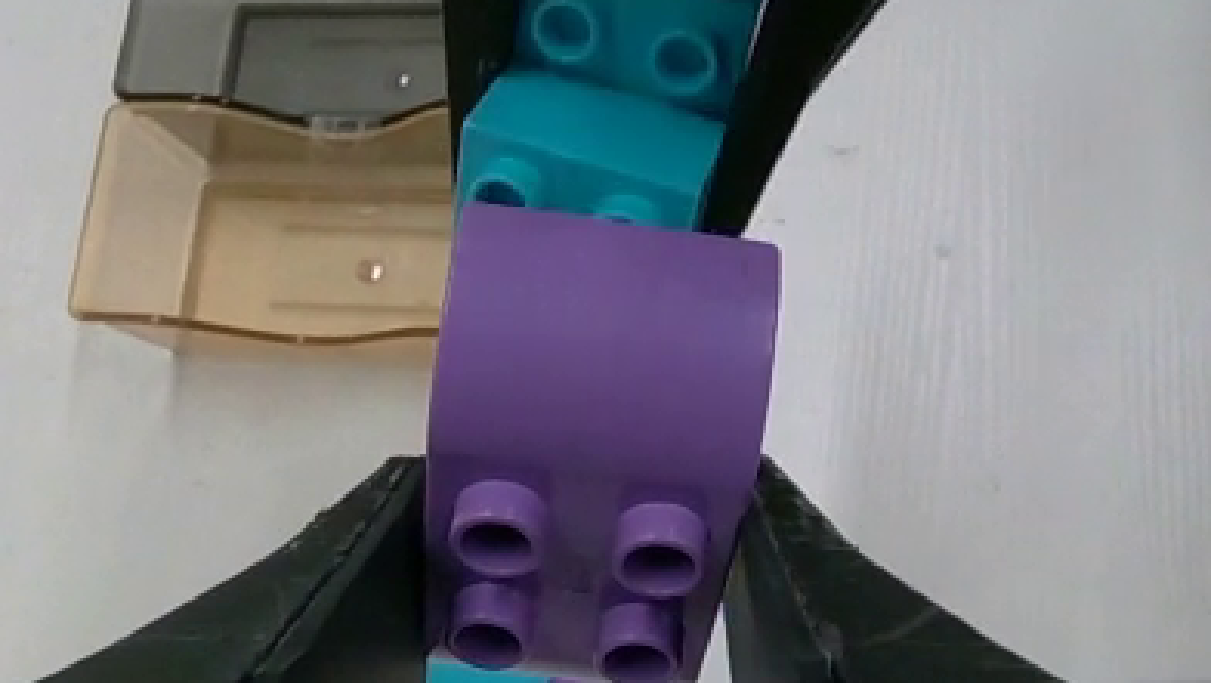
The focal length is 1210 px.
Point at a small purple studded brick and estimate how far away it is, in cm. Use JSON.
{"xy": [607, 347], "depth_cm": 11.3}
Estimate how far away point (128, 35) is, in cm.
43.3
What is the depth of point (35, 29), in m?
0.517
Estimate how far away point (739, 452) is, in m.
0.115
